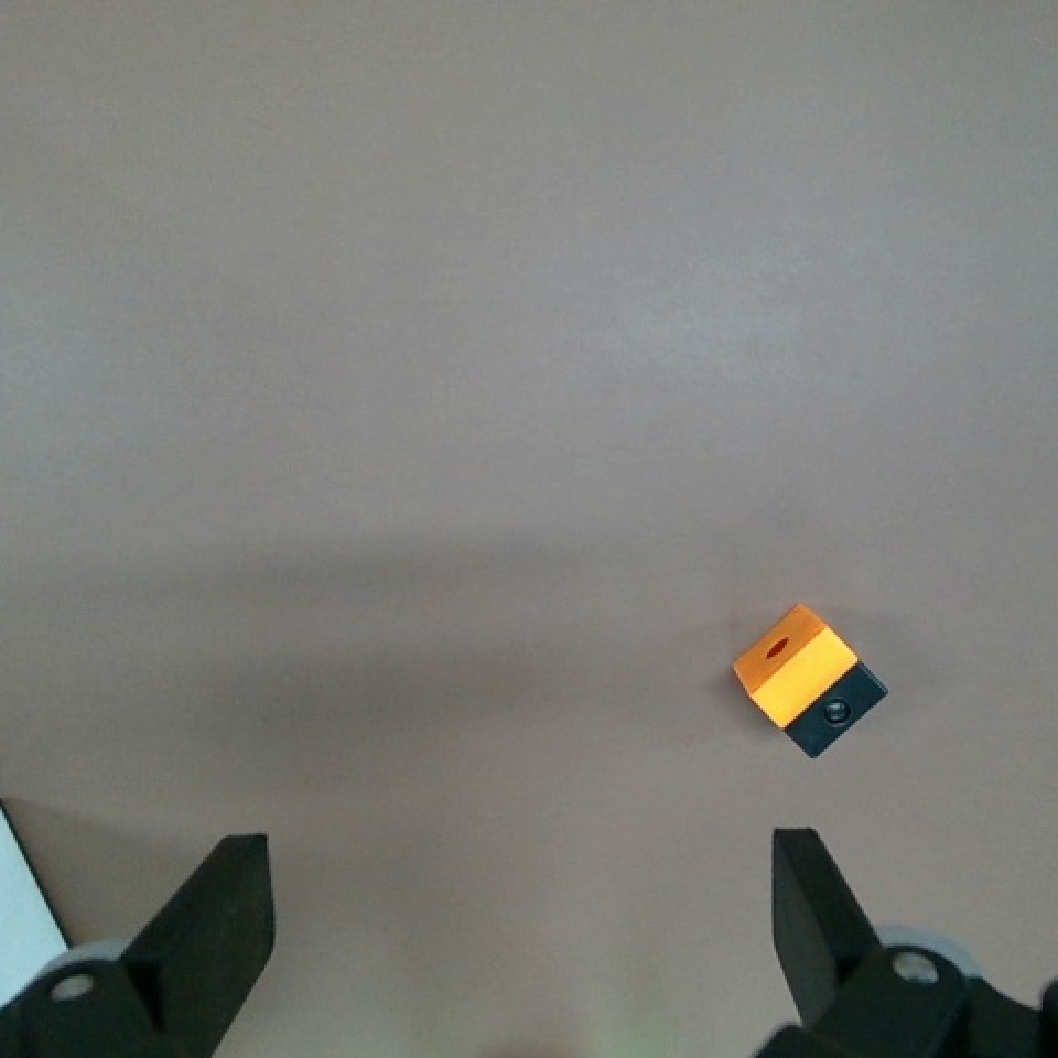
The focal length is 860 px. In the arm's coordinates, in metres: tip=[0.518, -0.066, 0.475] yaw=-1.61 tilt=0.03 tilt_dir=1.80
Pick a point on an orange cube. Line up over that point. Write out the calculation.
Orange cube: at (805, 682)
Where the gripper would land: (578, 532)
Gap right in the picture: about 0.154 m
Gap up in the picture: about -0.095 m
Picture right, in the arm's axes = (cos(yaw), sin(yaw)) = (cos(-1.61), sin(-1.61)) = (-0.039, -0.999)
Picture up, in the arm's axes = (-sin(yaw), cos(yaw)) = (0.999, -0.039)
Move = gap right * picture right + gap up * picture up = 0.154 * (-0.039, -0.999) + (-0.095) * (0.999, -0.039) = (-0.101, -0.150) m
New position = tip + move = (0.518, -0.066) + (-0.101, -0.150) = (0.417, -0.216) m
Distance to move = sqrt((-0.101)^2 + (-0.150)^2) = 0.181 m
Already lined up (within 0.02 m)? 0.181 >= 0.02, so no
